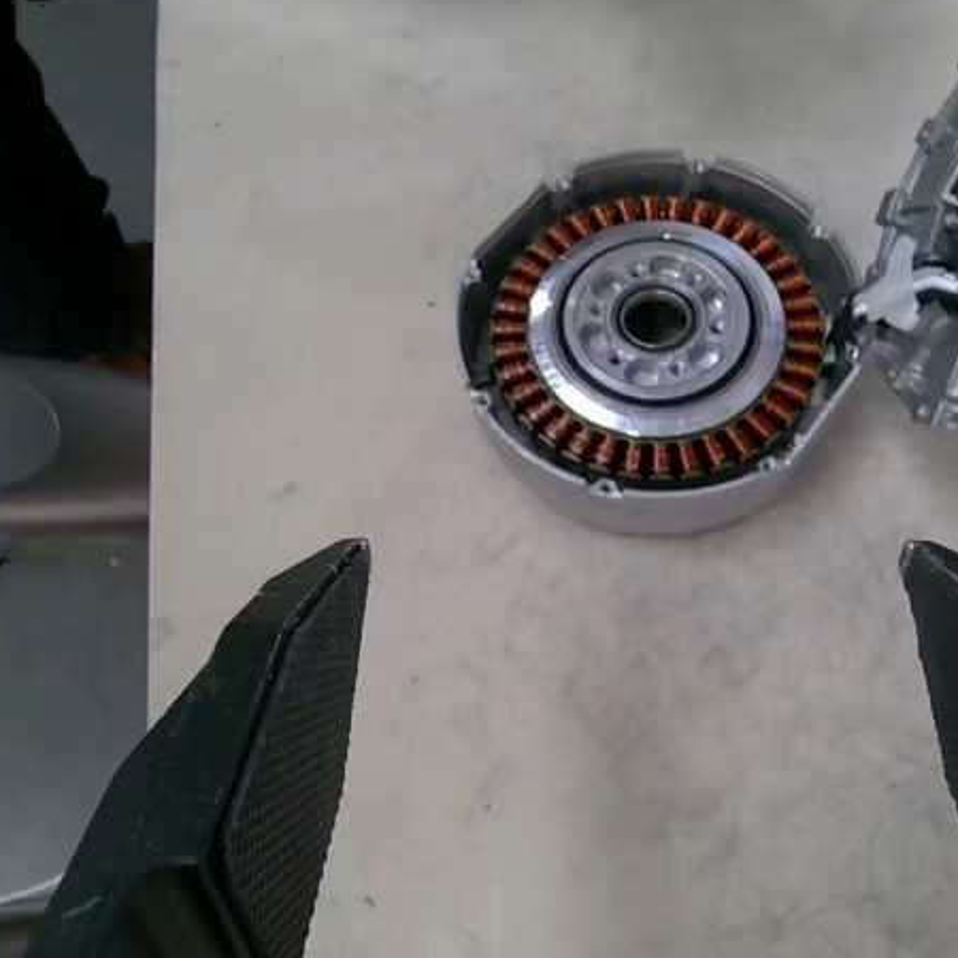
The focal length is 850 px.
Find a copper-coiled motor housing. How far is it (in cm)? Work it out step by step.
Location: (656, 371)
Opposite edges: (522, 477), (800, 198)
Size in the image = √((800 − 522)² + (477 − 198)²) = 394 px
True size ≈ 9.3 cm
Distance = focal length × true size / size in the image = 850 × 9.3 / 394 = 20.1 cm
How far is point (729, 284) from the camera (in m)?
0.193
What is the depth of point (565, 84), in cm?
25.6
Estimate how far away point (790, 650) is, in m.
0.180
